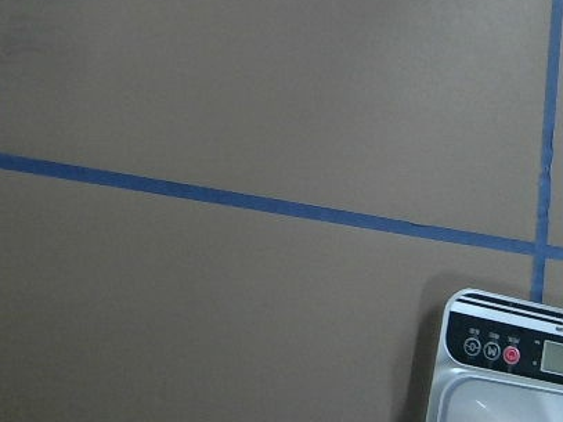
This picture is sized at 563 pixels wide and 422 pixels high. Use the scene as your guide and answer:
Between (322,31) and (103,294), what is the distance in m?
0.237

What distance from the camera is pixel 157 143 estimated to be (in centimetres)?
43.6

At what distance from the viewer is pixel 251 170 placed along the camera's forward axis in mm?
444

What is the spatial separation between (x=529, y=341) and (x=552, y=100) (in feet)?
0.597

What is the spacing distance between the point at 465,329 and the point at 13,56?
354mm

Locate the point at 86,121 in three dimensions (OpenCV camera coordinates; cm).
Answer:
(-12.9, -6.0, 43.0)

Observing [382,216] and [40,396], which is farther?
[382,216]

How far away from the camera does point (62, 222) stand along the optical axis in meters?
0.423

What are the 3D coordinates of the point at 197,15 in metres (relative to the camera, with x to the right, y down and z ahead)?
(-0.059, -0.136, 0.446)

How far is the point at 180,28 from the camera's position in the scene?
17.48 inches

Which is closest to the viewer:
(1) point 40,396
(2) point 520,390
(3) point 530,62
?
(1) point 40,396

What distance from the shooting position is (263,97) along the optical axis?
0.449m

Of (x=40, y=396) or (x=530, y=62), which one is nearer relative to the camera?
(x=40, y=396)

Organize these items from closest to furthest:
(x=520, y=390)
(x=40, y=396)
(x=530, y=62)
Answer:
(x=40, y=396) < (x=520, y=390) < (x=530, y=62)

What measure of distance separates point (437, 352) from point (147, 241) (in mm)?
209

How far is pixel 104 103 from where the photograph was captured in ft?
1.419

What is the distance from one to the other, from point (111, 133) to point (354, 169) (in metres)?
0.169

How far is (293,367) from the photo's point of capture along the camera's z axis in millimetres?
438

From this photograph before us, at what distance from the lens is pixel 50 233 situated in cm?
42.1

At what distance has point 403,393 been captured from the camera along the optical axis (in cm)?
44.8

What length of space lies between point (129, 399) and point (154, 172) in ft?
0.486

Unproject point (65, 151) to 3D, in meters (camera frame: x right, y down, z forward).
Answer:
(-0.142, -0.039, 0.426)

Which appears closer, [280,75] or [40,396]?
[40,396]
